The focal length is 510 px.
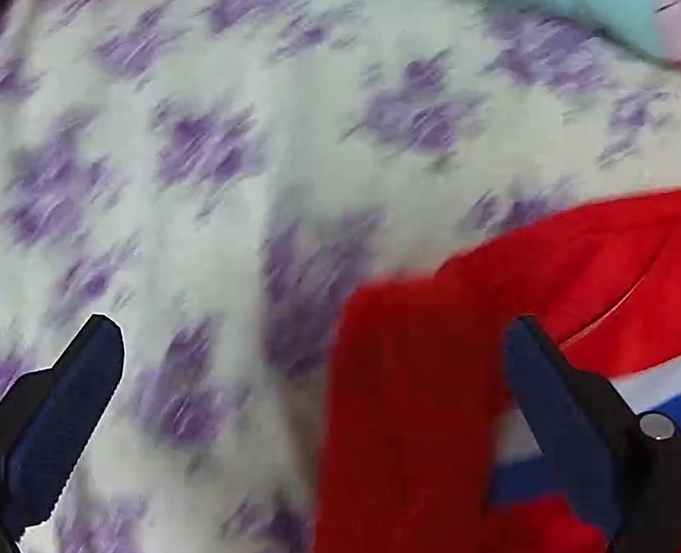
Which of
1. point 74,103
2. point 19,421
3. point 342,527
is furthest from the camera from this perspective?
point 74,103

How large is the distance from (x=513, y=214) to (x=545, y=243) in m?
0.021

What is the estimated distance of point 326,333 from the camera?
183mm

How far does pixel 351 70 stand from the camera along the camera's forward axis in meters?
0.204

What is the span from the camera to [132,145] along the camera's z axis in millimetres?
204

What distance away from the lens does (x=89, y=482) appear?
0.568ft

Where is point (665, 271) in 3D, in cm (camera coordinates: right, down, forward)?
(12.8, 0.4, 17.1)

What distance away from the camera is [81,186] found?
200 mm

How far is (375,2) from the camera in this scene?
0.212 meters

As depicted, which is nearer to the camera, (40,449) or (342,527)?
(40,449)

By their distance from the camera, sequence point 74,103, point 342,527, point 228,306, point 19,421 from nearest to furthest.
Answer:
1. point 19,421
2. point 342,527
3. point 228,306
4. point 74,103

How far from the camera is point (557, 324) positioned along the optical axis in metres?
0.169

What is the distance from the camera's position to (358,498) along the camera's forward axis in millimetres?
160

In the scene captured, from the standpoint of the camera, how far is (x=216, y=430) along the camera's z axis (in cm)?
17.7

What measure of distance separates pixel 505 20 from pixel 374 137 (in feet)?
0.298

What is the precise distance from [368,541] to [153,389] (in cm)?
9.6

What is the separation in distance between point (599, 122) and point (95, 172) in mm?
223

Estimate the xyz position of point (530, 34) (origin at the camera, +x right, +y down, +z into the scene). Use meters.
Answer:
(0.091, -0.109, 0.205)

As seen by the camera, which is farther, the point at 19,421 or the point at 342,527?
the point at 342,527

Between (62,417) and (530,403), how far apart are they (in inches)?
3.67

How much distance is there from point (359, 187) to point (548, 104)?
0.301ft

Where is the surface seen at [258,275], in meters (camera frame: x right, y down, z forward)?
(-0.030, 0.000, 0.188)

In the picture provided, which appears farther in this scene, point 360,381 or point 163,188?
point 163,188
